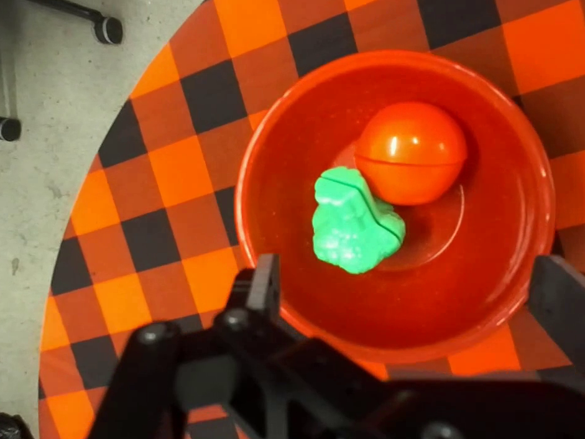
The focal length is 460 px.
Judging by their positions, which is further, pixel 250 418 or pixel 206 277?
pixel 206 277

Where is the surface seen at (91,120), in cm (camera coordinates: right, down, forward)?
(-50.0, -24.7, 116.7)

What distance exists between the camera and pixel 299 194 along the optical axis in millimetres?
279

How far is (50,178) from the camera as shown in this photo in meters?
1.232

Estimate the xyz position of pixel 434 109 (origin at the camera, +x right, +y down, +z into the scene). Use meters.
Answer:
(0.075, -0.058, 0.237)

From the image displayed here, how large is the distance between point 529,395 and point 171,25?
1.133m

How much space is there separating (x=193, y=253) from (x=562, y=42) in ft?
0.875

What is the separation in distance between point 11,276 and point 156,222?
121.4 centimetres

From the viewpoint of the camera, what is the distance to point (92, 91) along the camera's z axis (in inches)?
45.29

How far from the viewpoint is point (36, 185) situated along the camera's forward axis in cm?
124.7

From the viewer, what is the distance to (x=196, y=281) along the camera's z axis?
1.101ft

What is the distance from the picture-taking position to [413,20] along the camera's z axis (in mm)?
266

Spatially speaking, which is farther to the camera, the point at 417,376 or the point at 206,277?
the point at 206,277

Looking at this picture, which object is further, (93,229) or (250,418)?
(93,229)

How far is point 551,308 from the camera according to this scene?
0.469 ft

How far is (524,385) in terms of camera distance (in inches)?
3.66

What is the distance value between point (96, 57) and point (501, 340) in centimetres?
114.5
